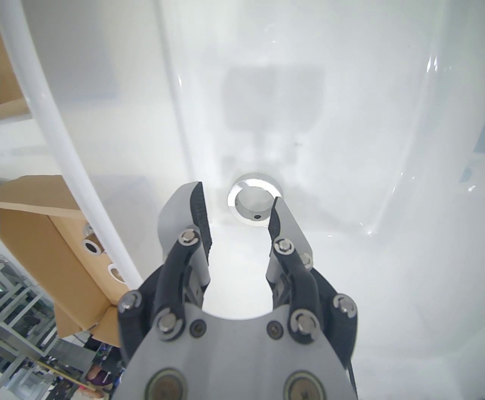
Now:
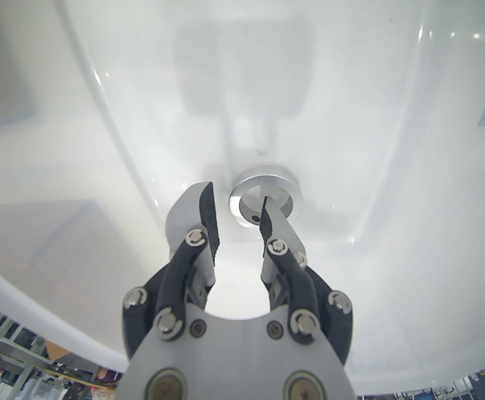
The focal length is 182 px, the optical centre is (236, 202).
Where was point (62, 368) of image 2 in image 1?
[53, 362]
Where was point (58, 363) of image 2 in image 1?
[50, 357]
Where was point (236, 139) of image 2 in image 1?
[274, 133]
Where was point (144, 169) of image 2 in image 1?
[195, 153]
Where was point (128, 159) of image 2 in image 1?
[183, 143]
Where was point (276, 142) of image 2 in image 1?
[306, 138]
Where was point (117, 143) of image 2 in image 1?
[178, 129]
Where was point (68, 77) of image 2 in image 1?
[151, 74]
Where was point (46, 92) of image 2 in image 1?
[130, 84]
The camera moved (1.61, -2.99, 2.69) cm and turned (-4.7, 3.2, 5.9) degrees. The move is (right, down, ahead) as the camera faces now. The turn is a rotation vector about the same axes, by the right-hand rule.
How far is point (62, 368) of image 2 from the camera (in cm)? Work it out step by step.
Same point in image 1: (53, 362)
Lens distortion: too large to triangulate
Depth by eye ≈ 262.3 cm
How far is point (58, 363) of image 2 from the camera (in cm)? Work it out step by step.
Same point in image 1: (50, 357)
Lens distortion: too large to triangulate
Depth by eye ≈ 267.7 cm
